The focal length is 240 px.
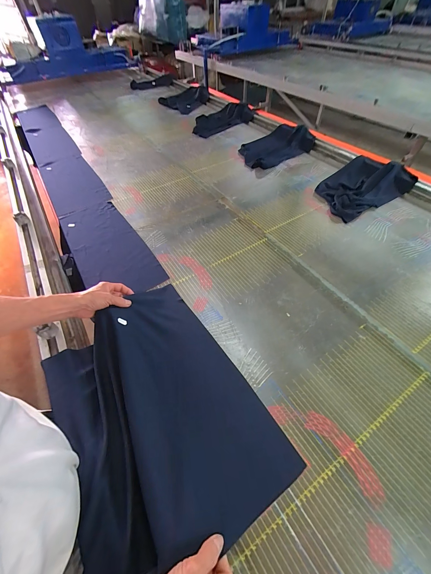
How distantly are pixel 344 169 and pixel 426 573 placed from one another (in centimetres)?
114.7

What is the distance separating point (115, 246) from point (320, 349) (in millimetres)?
655

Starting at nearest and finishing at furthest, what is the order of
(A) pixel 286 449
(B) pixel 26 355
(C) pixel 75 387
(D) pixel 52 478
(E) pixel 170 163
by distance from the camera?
(D) pixel 52 478, (A) pixel 286 449, (C) pixel 75 387, (E) pixel 170 163, (B) pixel 26 355

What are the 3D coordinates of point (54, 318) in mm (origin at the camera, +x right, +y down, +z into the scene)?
(-321, 62, 472)

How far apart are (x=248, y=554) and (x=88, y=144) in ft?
5.367

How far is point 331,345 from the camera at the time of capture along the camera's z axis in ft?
1.754

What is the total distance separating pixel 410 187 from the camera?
35.57 inches

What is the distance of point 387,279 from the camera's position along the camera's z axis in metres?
0.647

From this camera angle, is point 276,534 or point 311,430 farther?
point 311,430

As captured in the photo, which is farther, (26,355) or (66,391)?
(26,355)

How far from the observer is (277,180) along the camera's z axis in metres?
0.988

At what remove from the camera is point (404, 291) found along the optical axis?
2.048 feet

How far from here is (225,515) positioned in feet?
1.178

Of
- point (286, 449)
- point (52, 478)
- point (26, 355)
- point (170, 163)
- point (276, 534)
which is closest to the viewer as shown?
point (52, 478)

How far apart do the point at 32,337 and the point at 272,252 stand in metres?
1.474

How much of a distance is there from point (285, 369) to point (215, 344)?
159 millimetres

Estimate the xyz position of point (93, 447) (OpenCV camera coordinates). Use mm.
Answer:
(-208, 274, 406)

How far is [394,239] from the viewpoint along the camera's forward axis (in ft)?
2.460

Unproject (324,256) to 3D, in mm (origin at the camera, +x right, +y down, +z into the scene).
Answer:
(326, -90, 706)

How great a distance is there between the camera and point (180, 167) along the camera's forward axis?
1.099 metres

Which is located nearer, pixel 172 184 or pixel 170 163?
pixel 172 184

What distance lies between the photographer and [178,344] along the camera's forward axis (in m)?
0.534

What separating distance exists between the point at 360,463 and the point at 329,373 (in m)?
0.151
